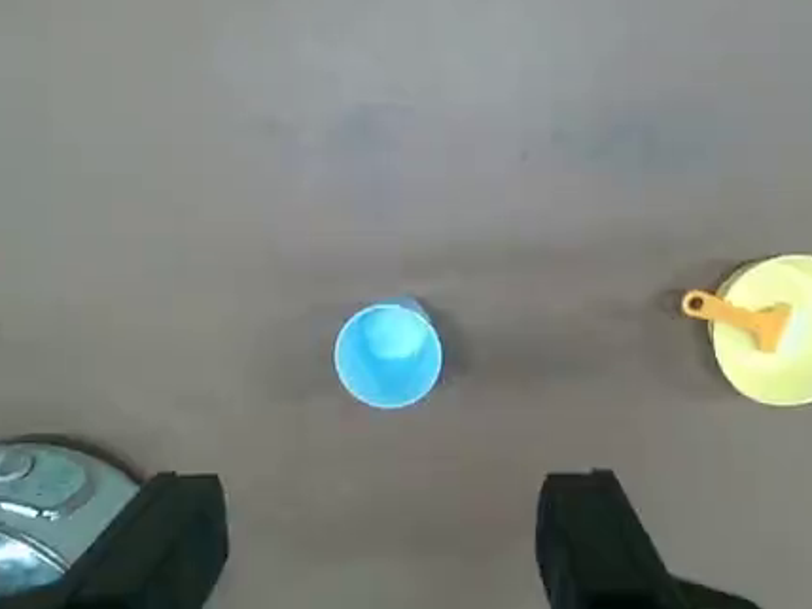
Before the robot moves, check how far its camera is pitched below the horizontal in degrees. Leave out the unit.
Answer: 77
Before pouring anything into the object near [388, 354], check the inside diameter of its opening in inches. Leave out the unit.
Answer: 3
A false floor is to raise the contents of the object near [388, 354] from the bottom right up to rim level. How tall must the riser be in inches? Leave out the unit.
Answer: 3
